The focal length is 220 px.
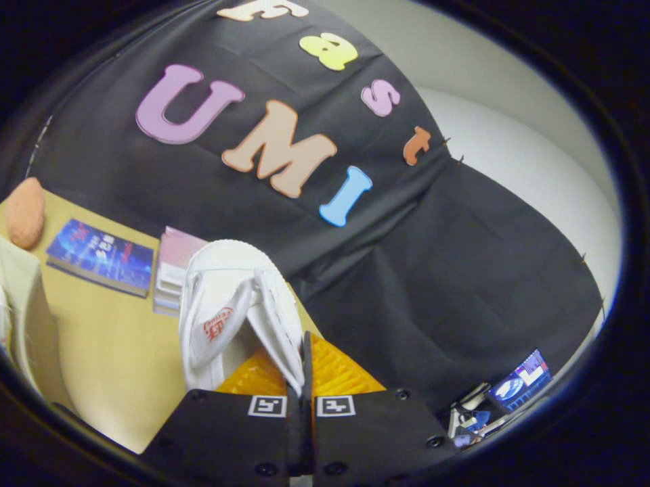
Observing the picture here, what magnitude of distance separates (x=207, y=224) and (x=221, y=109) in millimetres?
474

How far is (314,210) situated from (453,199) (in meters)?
0.85

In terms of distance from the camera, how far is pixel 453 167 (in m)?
1.22

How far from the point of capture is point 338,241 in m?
1.08

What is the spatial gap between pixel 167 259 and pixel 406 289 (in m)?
1.04

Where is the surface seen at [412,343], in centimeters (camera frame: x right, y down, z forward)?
(43.4, 54.6, 91.4)

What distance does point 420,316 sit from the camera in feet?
3.16

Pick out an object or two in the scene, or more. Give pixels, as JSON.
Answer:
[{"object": "wooden worktop", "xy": [95, 352]}, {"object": "white shoe", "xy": [230, 304]}, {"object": "pale storage box", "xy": [30, 318]}, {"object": "blue book", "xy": [101, 256]}]

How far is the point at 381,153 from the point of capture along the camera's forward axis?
3.193 ft

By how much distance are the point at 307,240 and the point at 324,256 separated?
0.15 meters

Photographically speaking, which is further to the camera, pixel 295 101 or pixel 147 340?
pixel 295 101

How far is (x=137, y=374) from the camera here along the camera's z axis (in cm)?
19.9

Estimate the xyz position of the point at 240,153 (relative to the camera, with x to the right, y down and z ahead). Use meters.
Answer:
(-0.277, -0.354, 0.659)

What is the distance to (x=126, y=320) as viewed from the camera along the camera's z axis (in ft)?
0.91

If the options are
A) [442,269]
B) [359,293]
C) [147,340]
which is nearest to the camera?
[147,340]

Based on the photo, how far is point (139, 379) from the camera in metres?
0.19

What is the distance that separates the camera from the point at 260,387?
0.239 ft

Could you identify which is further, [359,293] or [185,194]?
[359,293]
